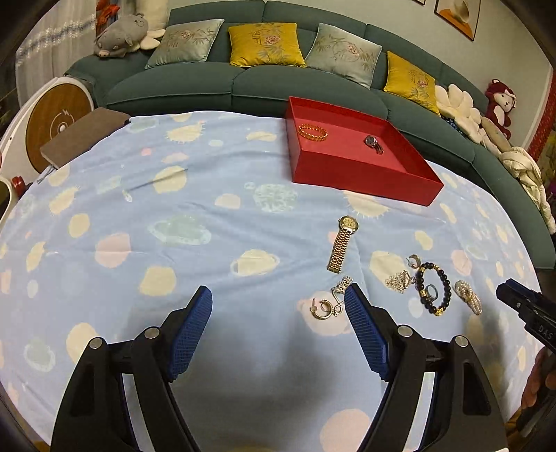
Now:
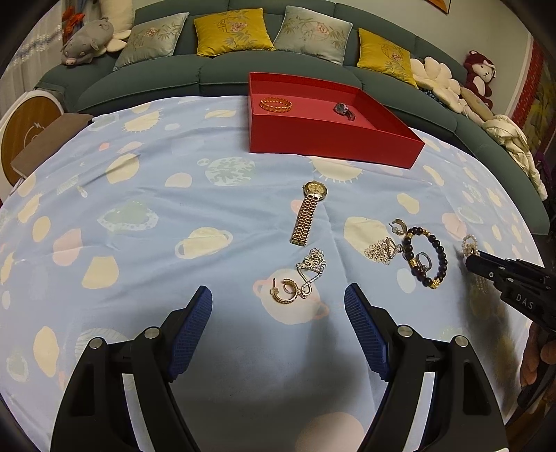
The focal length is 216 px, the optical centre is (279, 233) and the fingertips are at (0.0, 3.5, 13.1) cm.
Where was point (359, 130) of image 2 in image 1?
[387, 171]
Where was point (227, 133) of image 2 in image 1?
[270, 159]
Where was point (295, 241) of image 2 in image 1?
[331, 268]
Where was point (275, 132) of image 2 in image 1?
[318, 167]
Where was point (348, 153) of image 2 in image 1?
[376, 190]
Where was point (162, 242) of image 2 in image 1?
[217, 259]
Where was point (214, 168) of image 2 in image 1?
[261, 193]
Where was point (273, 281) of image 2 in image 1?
[313, 300]
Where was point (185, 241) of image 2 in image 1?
[238, 260]
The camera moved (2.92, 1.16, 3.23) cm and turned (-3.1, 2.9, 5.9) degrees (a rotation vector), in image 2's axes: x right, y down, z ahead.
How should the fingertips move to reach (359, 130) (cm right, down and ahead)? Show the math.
Match in image 1: (387, 171)
Lens distortion: too large to triangulate
Depth by eye ≈ 21.9 cm
Right of the camera ≈ 9.3 cm
Down from the camera ≈ -12.0 cm
From the fingertips = (right, down, depth) − fingertips = (9.3, -12.0, 21.9) − (0.0, 3.5, 13.1) = (9.3, -15.5, 8.8) cm
Between the fingers? no
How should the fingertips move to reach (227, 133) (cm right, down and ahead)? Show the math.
Match in image 1: (270, 159)
Lens distortion: too large to triangulate
Depth by eye ≈ 25.7 cm
Right of the camera ≈ -6.8 cm
Down from the camera ≈ -13.2 cm
From the fingertips = (right, down, depth) − fingertips = (-6.8, -13.2, 25.7) − (0.0, 3.5, 13.1) = (-6.8, -16.7, 12.6) cm
Between the fingers? no
